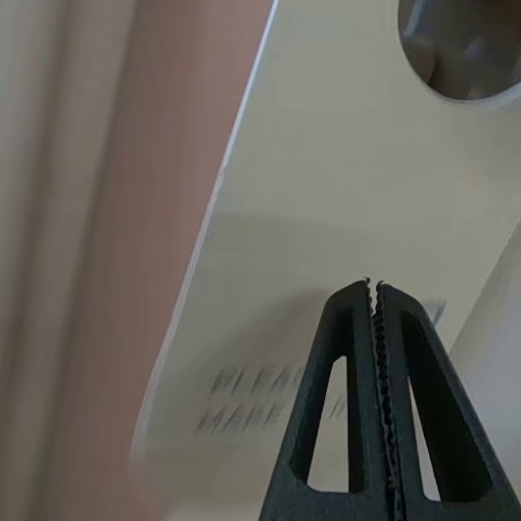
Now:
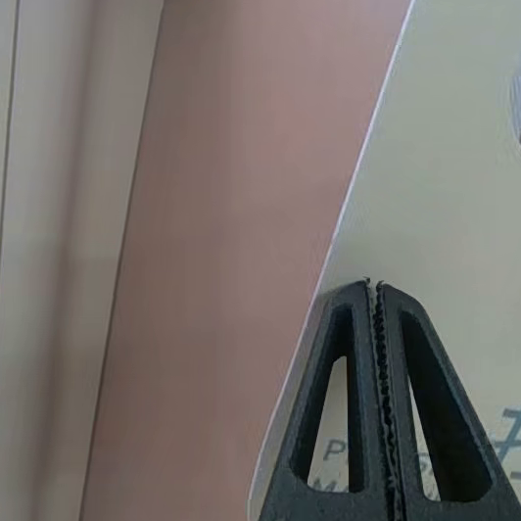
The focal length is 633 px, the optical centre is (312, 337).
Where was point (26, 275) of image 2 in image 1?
[9, 165]
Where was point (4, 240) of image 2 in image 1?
out of view
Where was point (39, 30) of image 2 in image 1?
out of view
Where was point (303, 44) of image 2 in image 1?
out of view
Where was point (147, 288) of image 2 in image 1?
[124, 193]
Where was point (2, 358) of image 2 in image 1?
out of view
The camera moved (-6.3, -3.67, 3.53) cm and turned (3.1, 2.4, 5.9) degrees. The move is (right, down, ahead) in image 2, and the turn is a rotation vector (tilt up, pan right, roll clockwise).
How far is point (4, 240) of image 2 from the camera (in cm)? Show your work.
In image 1: out of view, so can't triangulate
Depth ≈ 41.5 cm
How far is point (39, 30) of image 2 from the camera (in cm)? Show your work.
In image 1: out of view, so can't triangulate
Depth ≈ 38.1 cm
